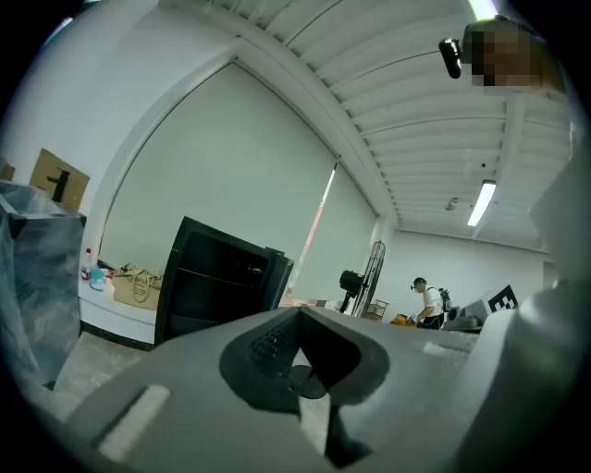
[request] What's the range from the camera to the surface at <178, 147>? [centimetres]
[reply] 70.4 centimetres
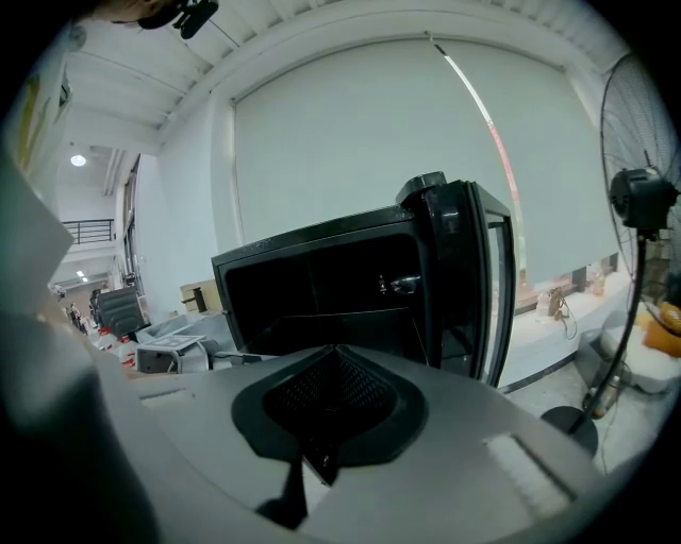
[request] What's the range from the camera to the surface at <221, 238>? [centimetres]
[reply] 89.1 centimetres
